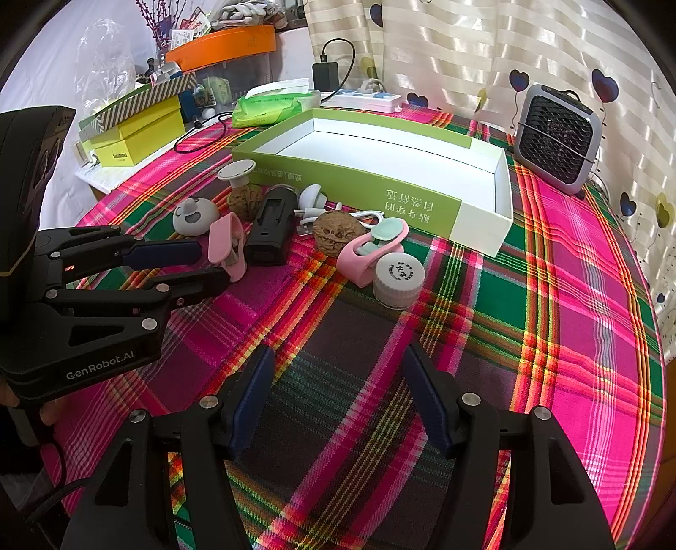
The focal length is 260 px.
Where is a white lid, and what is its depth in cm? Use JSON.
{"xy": [400, 273], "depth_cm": 13.3}
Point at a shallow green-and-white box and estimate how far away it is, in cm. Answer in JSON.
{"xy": [442, 180], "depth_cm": 22.5}
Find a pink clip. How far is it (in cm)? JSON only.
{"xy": [226, 232], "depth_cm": 15.3}
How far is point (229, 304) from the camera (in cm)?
14.8
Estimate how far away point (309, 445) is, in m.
0.10
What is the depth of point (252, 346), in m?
0.13
